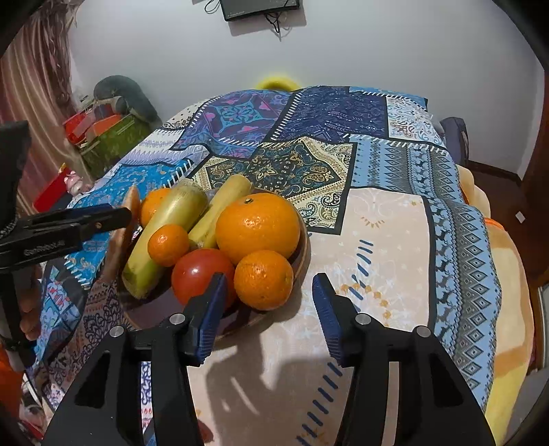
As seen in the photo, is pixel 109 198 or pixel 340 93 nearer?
pixel 109 198

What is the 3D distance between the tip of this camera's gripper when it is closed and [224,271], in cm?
3.1

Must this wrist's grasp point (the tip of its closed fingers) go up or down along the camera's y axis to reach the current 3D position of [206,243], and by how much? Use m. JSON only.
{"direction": "up", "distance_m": 0.023}

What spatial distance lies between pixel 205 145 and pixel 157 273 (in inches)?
10.07

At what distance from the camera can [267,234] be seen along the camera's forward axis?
0.471ft

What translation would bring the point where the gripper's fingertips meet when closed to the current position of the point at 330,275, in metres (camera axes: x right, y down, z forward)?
(0.048, 0.002, 0.031)

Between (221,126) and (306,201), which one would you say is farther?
(221,126)

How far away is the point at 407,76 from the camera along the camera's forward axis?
2.441 feet

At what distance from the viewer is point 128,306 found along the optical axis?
0.484ft

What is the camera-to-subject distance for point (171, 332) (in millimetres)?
67

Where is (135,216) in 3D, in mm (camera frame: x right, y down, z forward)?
(-139, -11, 191)

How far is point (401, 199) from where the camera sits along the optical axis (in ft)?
0.642

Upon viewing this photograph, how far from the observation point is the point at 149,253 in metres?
0.142

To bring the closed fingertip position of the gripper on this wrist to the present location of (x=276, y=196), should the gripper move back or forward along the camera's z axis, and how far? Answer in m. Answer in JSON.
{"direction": "forward", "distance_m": 0.030}

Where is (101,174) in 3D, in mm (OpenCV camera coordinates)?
(-1223, -388, 1167)

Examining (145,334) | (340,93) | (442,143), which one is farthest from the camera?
(340,93)

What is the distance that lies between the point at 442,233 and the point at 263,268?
175 millimetres

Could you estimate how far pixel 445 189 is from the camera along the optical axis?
21.5 cm

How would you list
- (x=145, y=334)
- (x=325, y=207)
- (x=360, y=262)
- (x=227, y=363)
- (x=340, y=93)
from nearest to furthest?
1. (x=145, y=334)
2. (x=227, y=363)
3. (x=360, y=262)
4. (x=325, y=207)
5. (x=340, y=93)

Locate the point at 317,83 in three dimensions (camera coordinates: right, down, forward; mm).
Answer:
(270, -793, 958)

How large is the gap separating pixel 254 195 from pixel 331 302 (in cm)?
10.3

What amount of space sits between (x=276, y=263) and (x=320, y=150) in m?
0.232

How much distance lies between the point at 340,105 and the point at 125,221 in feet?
1.282

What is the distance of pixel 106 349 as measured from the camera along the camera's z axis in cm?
5.1

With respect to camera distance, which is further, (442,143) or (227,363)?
(442,143)

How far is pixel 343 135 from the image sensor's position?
30.9 cm

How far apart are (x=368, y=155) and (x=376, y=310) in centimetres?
22.4
